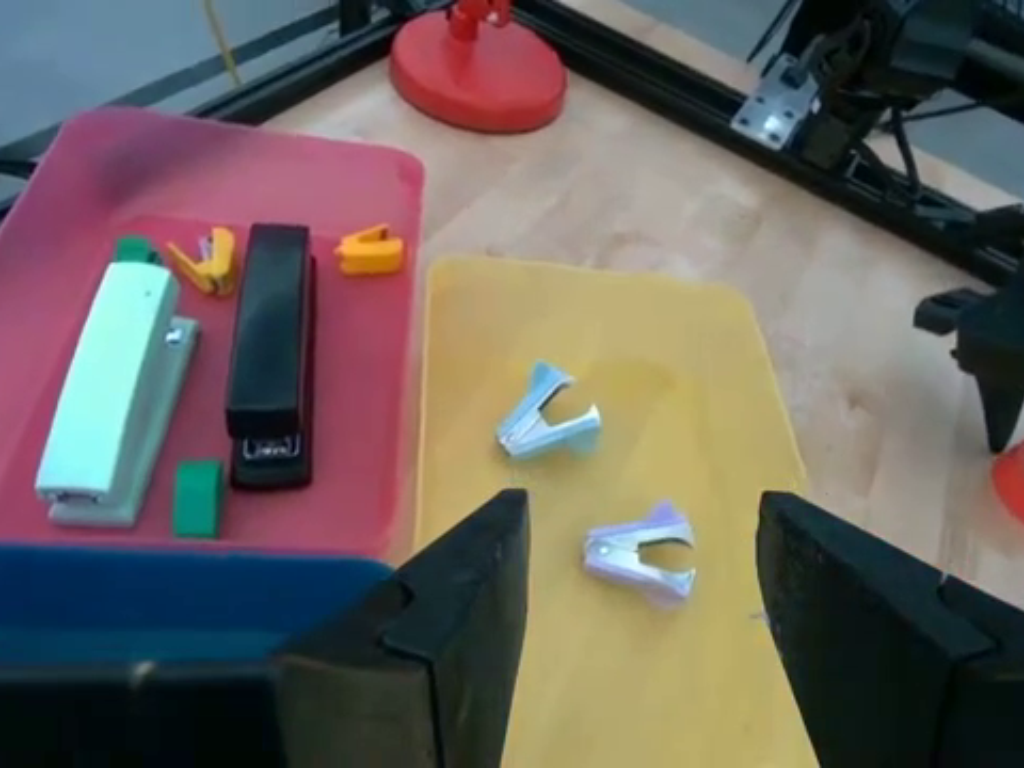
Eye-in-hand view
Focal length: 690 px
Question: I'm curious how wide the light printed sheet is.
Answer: There isn't a light printed sheet in this view.

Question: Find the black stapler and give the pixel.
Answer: (272, 350)

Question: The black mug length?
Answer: I can't see the black mug here.

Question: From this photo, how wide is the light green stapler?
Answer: 1.9 in

